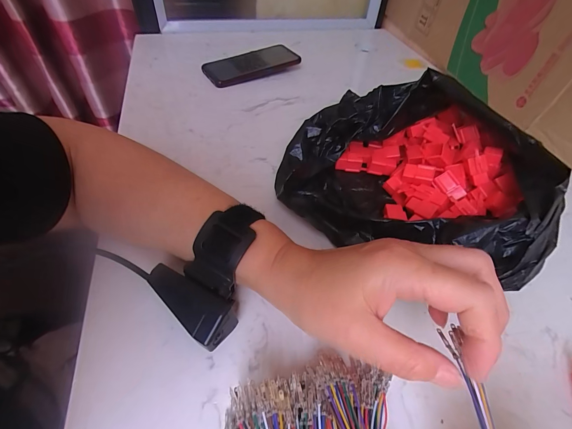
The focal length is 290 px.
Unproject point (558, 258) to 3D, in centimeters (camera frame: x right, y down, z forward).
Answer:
(26.2, 4.2, 28.1)

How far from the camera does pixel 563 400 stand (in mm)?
205

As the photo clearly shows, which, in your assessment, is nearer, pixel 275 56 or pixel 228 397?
pixel 228 397

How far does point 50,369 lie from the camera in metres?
0.348

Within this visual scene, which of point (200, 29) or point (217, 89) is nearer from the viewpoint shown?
point (217, 89)

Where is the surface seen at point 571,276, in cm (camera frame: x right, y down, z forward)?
(26.5, 5.7, 27.1)

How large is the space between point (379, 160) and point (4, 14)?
818 mm

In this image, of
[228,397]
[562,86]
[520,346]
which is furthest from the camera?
[562,86]

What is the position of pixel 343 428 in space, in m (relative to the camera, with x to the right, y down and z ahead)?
(0.031, 0.115, 0.157)

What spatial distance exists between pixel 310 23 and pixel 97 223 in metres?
0.607

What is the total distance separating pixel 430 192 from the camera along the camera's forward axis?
0.980 ft

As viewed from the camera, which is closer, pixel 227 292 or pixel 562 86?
pixel 227 292

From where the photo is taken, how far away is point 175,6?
544 millimetres

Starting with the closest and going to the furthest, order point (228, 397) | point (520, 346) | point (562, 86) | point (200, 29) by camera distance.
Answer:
1. point (228, 397)
2. point (520, 346)
3. point (562, 86)
4. point (200, 29)

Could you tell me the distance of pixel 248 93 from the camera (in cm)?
45.5

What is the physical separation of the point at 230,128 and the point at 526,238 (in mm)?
335

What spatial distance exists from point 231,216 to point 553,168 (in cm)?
26.6

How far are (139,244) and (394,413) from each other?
0.232m

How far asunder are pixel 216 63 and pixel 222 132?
180mm

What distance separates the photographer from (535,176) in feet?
0.830

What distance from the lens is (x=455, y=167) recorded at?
1.034 ft

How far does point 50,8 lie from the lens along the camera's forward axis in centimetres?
59.5

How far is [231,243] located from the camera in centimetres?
19.7
